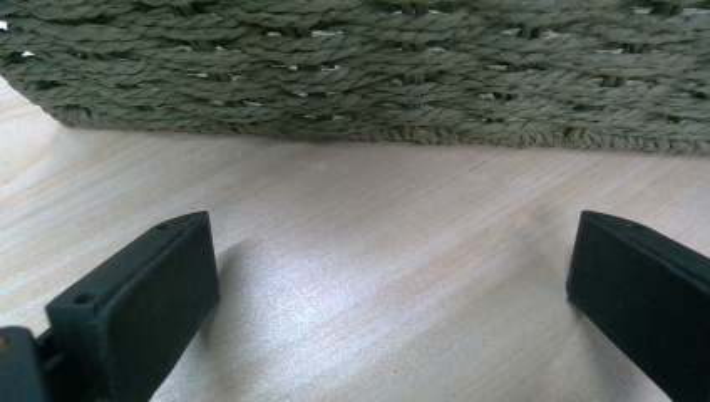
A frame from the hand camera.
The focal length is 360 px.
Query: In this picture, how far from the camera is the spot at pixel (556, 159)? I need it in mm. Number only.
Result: 119
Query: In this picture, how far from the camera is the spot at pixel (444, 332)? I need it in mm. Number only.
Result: 95
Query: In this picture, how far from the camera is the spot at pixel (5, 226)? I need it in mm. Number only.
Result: 107
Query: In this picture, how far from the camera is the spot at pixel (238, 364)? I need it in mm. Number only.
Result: 91
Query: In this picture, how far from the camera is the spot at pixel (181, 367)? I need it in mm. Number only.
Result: 90
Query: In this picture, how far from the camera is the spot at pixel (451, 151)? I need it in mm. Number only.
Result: 120
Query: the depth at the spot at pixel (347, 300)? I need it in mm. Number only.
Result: 98
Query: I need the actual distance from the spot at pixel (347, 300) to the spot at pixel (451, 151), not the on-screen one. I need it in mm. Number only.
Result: 59
